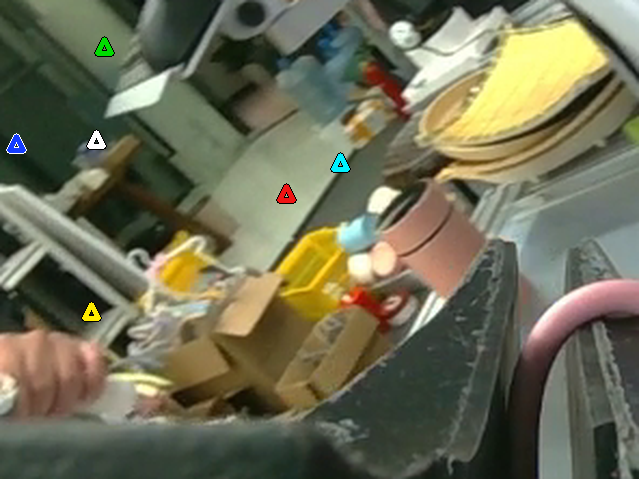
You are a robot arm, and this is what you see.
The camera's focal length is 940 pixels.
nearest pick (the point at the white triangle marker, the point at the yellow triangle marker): the point at the yellow triangle marker
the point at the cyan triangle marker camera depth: 15.8 ft
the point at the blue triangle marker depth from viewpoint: 16.8 ft
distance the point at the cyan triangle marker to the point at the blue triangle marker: 5.3 ft
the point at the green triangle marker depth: 17.6 ft
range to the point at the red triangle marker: 16.7 ft
